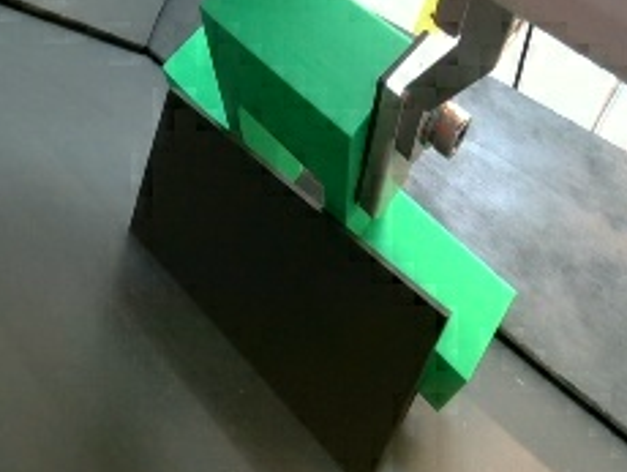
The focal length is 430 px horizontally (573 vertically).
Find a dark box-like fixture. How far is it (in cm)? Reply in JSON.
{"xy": [276, 317], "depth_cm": 14.6}
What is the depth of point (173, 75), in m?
0.271
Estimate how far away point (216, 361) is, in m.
0.143
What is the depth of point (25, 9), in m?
0.380
